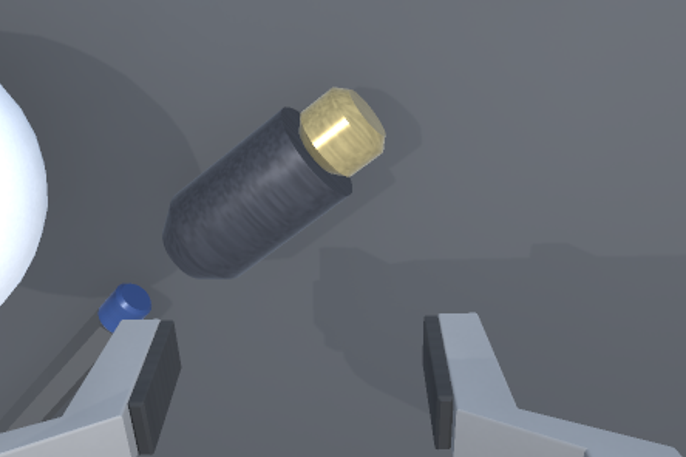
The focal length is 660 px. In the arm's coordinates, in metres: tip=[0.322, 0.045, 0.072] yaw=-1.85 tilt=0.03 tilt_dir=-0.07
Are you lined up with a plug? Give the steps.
Plug: at (271, 186)
Where the gripper would land: (315, 205)
Error right in the image ≈ -0.007 m
Error up in the image ≈ 0.017 m
Image right, in the arm's axes = (cos(yaw), sin(yaw)) = (cos(-1.85), sin(-1.85)) = (-0.276, -0.961)
Image up, in the arm's axes = (-sin(yaw), cos(yaw)) = (0.961, -0.276)
Move = error right × image right + error up × image up = -0.007 × (-0.276, -0.961) + 0.017 × (0.961, -0.276) = (0.018, 0.002) m
New position = tip + move = (0.322, 0.045) + (0.018, 0.002) = (0.340, 0.047) m
Distance to move = √(0.018² + 0.002²) = 0.018 m
Lined up (within 0.02 m)? 0.018 < 0.02, so yes
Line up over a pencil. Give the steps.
Pencil: at (74, 360)
Where the gripper would land: (315, 205)
Error right in the image ≈ -0.063 m
Error up in the image ≈ -0.039 m
Image right, in the arm's axes = (cos(yaw), sin(yaw)) = (cos(-1.85), sin(-1.85)) = (-0.276, -0.961)
Image up, in the arm's axes = (-sin(yaw), cos(yaw)) = (0.961, -0.276)
Move = error right × image right + error up × image up = -0.063 × (-0.276, -0.961) + (-0.039) × (0.961, -0.276) = (-0.020, 0.071) m
New position = tip + move = (0.322, 0.045) + (-0.020, 0.071) = (0.302, 0.116) m
Distance to move = √((-0.020)² + 0.071²) = 0.074 m
Already lined up (within 0.02 m)? 0.074 ≥ 0.02, so no
